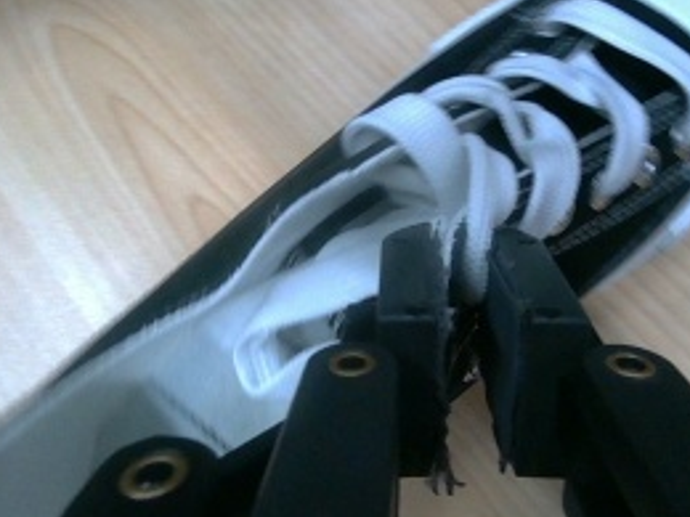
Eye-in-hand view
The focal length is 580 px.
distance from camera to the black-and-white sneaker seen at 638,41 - 13 centimeters
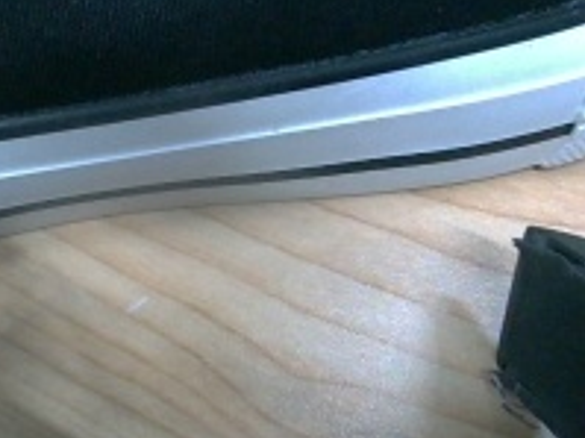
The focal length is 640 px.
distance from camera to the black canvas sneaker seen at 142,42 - 8 centimeters
